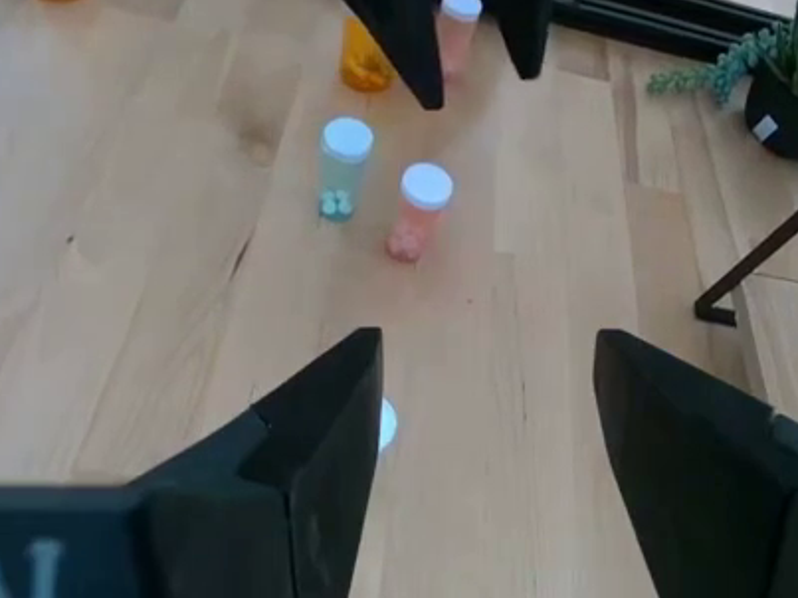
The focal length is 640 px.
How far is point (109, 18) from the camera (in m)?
0.435
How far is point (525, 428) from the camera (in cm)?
33.7
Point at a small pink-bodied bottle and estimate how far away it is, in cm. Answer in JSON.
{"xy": [462, 4], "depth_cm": 43.3}
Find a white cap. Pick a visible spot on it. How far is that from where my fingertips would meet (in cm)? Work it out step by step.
Where the fingertips would meet: at (492, 367), depth ≈ 10.9 cm
White cap: at (426, 181), depth ≈ 33.4 cm
Forward = object depth − fingertip depth = 33.4 − 10.9 = 22.5 cm
Right of the fingertips ≈ -1.2 cm
Down from the fingertips ≈ -5.9 cm
Total distance = √(forward² + right² + down²) = √(22.5² + (-1.2)² + (-5.9)²) = 23.3 cm
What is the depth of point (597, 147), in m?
0.472
